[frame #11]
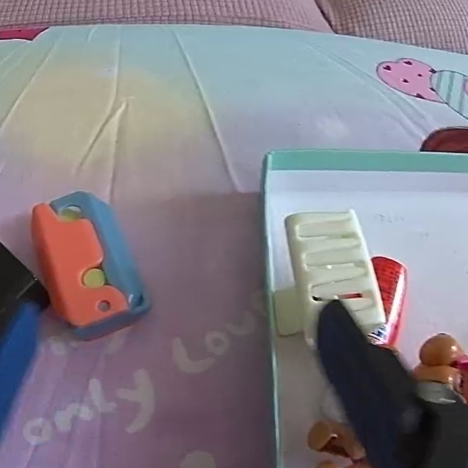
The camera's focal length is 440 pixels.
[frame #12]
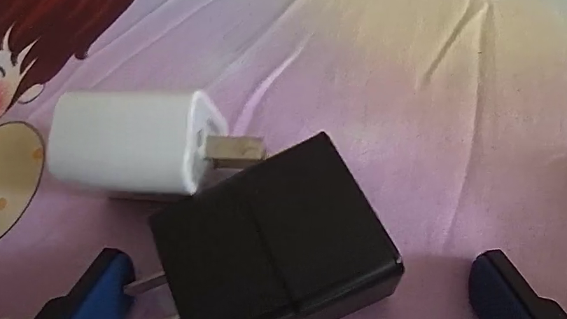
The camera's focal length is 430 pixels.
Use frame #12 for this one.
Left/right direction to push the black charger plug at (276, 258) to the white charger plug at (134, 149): left.
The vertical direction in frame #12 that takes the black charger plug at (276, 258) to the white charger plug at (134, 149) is up.
